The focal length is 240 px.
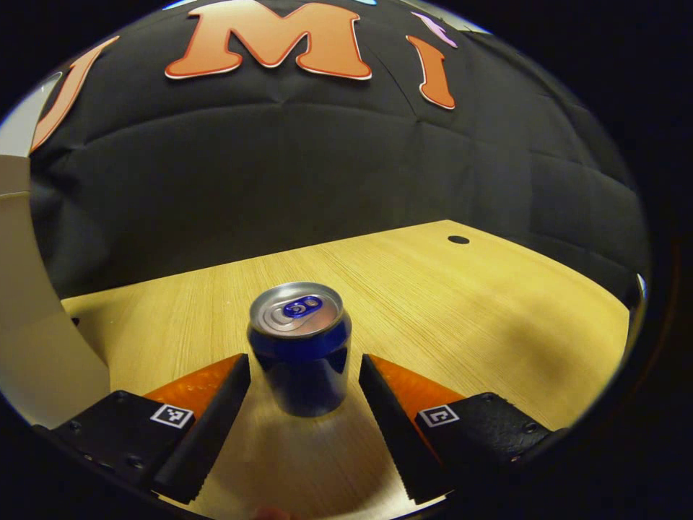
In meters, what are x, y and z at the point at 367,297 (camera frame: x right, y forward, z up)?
(0.030, 0.320, -0.060)

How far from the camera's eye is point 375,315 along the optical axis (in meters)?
0.281

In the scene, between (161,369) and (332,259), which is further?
(332,259)

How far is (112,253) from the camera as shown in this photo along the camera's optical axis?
0.259 meters

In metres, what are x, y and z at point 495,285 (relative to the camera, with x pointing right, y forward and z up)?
(0.258, 0.333, -0.046)

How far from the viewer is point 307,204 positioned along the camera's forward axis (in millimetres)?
431

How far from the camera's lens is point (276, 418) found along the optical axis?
0.145 meters

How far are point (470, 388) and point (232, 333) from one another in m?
0.283

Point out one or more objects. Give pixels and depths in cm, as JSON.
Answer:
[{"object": "blue pop can", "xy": [299, 354], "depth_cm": 10.8}, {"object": "wooden table", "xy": [474, 303], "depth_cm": 29.4}]

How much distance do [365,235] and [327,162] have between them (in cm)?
21.8

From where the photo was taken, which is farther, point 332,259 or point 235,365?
point 332,259

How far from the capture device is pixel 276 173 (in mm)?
363

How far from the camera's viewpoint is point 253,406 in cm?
15.2

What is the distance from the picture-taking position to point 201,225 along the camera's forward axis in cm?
34.2

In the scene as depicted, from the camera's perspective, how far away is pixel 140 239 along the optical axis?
0.933 feet

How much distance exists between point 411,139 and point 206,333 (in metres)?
0.576

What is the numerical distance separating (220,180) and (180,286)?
23.2 centimetres

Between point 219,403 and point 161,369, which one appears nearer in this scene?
point 219,403
